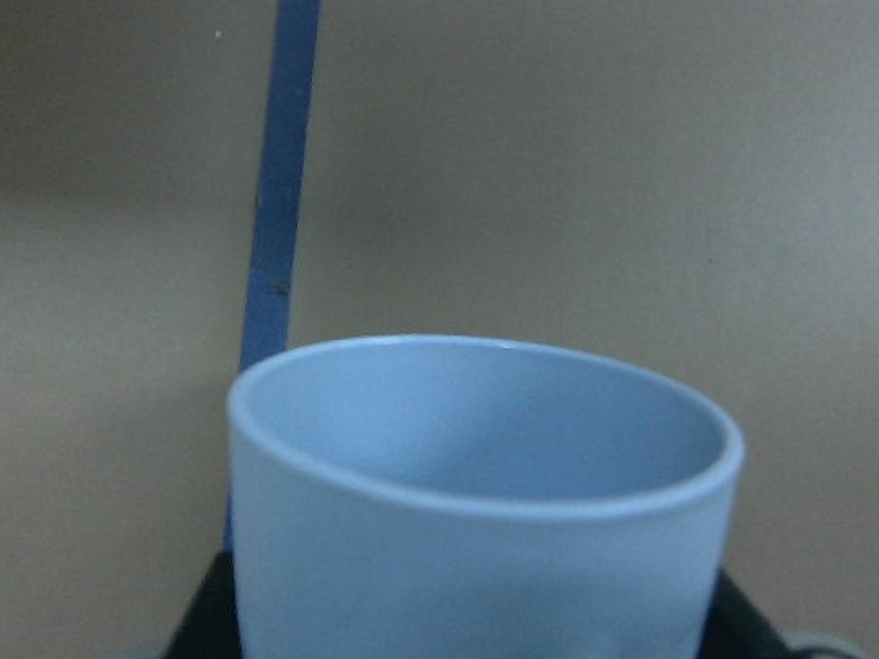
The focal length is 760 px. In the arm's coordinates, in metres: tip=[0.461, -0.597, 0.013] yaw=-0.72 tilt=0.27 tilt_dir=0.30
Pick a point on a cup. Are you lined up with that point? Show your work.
Cup: pixel (477, 527)
Going straight down, the gripper lands at: (455, 573)
Gap right in the image ≈ -0.007 m, after correcting for the viewing angle (in raw pixels, the point is right of the landing spot)
Gap up in the image ≈ 0.018 m
Image right, in the arm's axes = (cos(yaw), sin(yaw)) = (cos(-0.72), sin(-0.72)) = (0.752, -0.659)
Image up, in the arm's axes = (-sin(yaw), cos(yaw)) = (0.659, 0.752)
Move = gap right × image right + gap up × image up = -0.007 × (0.752, -0.659) + 0.018 × (0.659, 0.752) = (0.007, 0.018) m
Goal = tip + move = (0.461, -0.597) + (0.007, 0.018) = (0.468, -0.579) m
Length of the move = √(0.007² + 0.018²) = 0.019 m
Lined up (within 0.02 m)? 0.019 < 0.02, so yes
